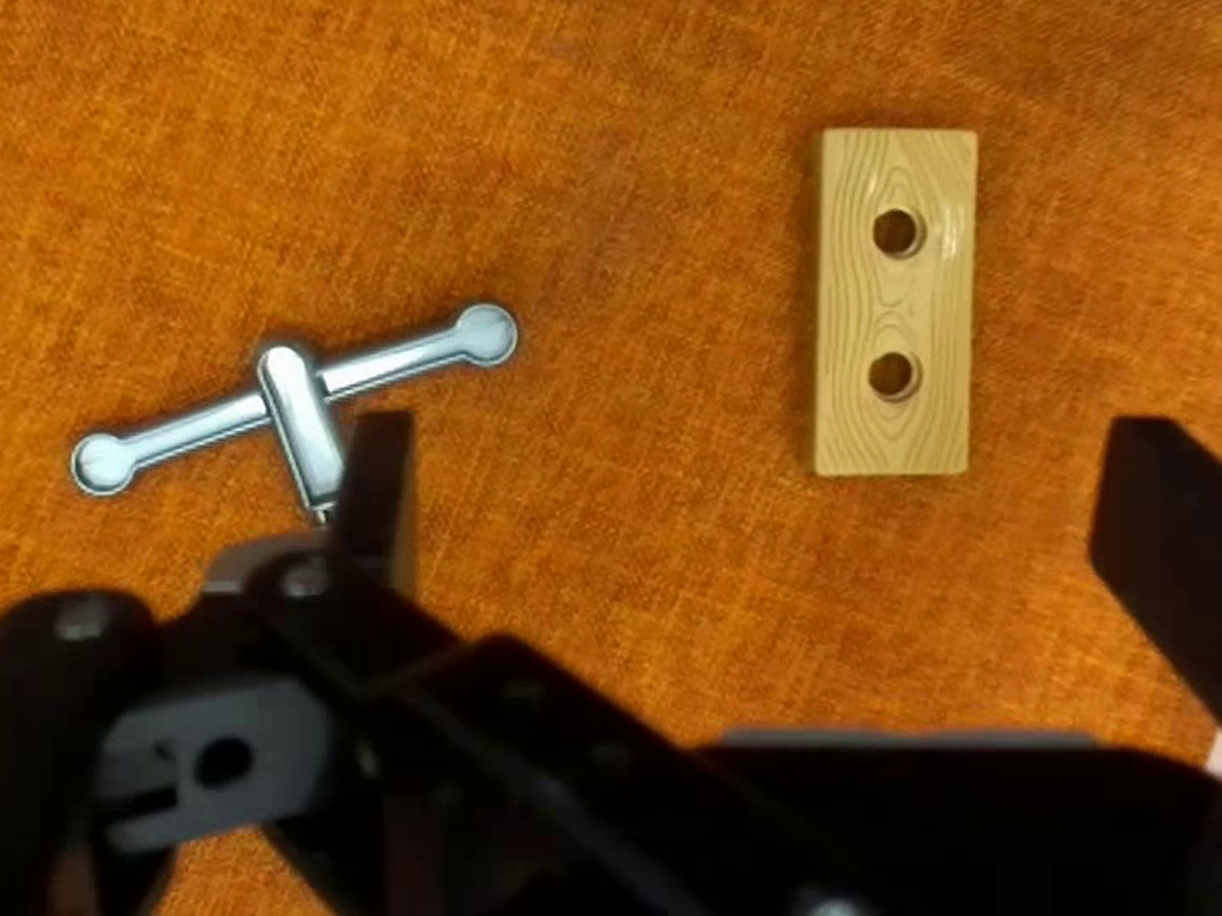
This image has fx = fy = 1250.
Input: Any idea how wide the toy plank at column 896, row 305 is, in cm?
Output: About 4.0 centimetres.
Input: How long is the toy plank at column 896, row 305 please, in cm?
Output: About 8.8 centimetres.
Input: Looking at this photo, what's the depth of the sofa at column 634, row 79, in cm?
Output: About 32.0 centimetres.
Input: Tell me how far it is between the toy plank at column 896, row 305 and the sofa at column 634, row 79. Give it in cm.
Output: About 8.7 centimetres.
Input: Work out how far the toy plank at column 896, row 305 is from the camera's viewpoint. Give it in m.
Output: About 0.314 metres.
